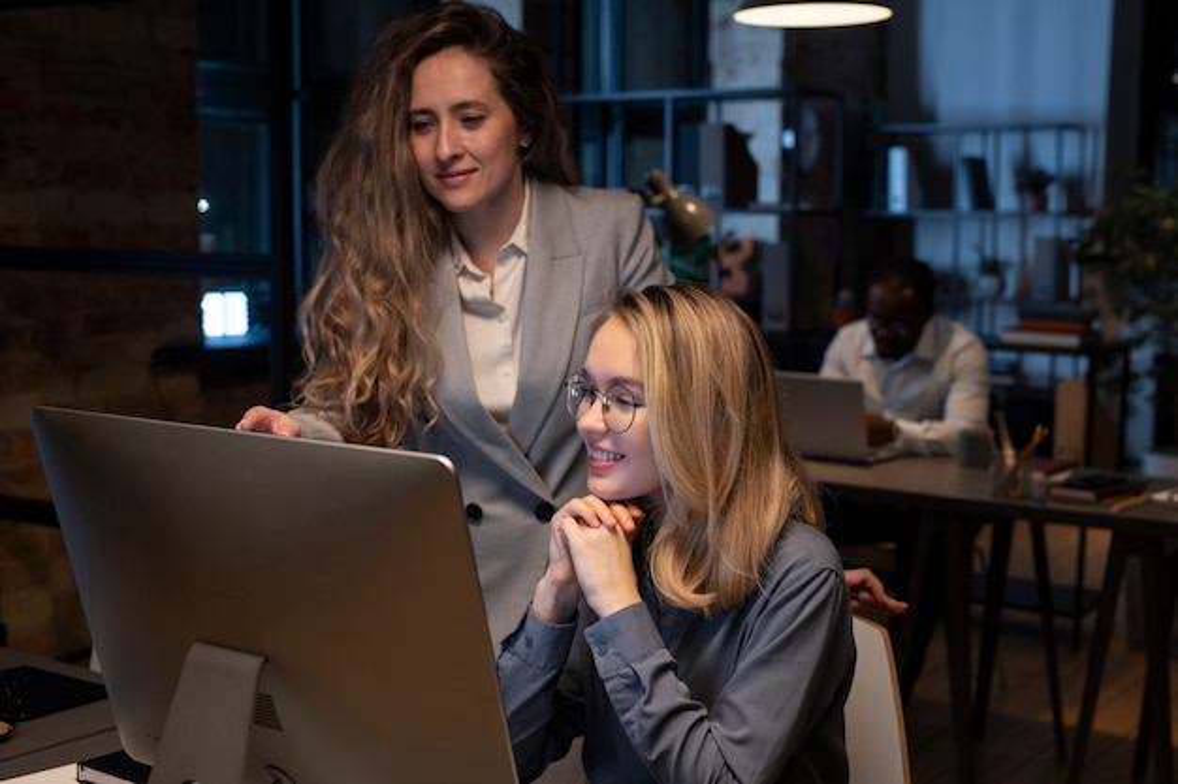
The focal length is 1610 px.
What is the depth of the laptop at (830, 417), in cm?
414.8
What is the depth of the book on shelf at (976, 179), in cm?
879.7
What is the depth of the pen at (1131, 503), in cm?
364.2
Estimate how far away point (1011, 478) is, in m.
3.736
